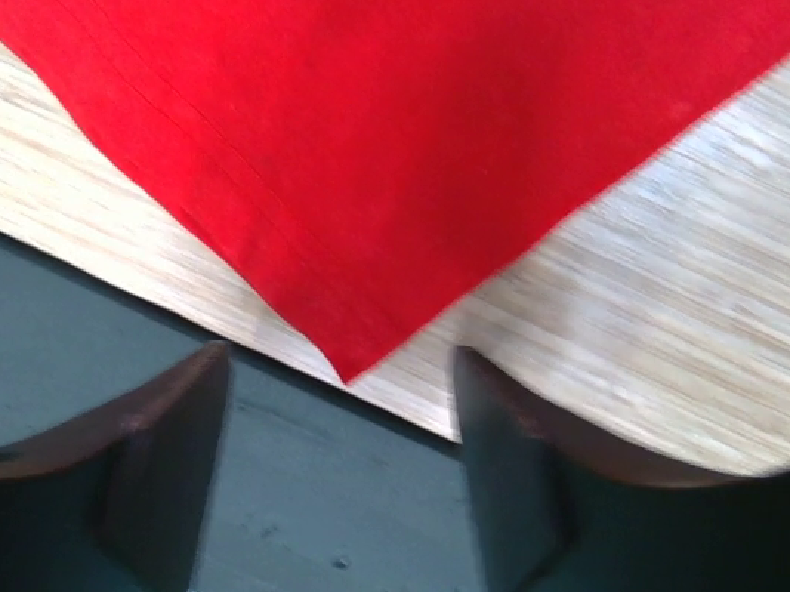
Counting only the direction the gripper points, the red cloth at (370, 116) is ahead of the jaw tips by 1.2 in.
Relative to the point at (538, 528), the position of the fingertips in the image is higher.
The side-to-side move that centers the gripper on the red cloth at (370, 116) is 0.3 in right.
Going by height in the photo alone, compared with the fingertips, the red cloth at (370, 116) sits higher.
